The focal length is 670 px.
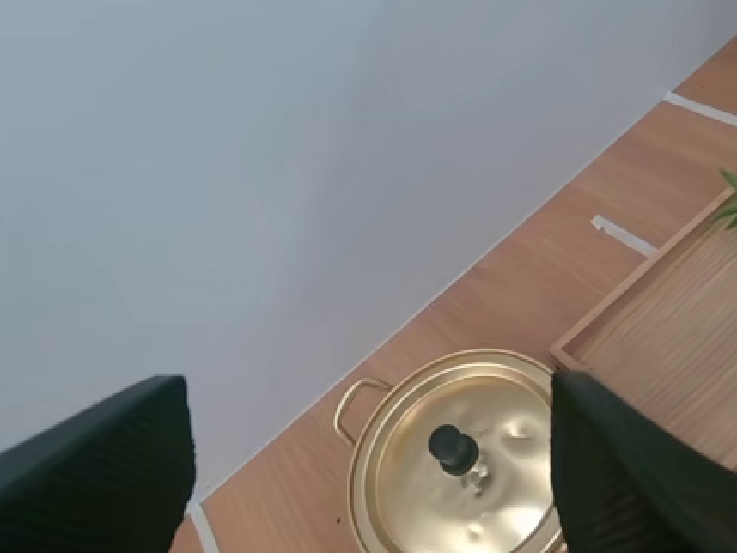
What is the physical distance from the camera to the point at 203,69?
44.4 cm

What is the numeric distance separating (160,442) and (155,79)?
1.228 ft

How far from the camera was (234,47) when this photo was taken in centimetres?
44.6

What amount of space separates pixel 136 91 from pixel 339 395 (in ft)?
1.068

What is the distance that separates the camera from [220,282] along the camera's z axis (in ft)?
1.749

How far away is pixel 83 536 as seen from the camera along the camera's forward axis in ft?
0.292

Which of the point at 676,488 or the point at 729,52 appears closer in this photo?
the point at 676,488

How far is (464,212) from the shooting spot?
0.612 meters

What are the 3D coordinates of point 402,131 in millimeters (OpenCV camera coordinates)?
(28, -119, 537)

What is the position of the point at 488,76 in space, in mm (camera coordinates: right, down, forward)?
(102, -170, 549)

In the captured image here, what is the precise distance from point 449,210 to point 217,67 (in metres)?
0.245

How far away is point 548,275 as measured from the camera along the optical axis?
0.593 meters

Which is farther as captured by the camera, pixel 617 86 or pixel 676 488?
pixel 617 86

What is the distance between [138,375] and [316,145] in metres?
0.226

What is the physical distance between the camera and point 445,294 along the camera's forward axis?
0.641m

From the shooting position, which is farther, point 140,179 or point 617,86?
point 617,86

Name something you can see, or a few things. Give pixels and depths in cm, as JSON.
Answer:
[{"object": "pot", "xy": [464, 488], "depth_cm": 42.7}]

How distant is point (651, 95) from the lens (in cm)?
64.8
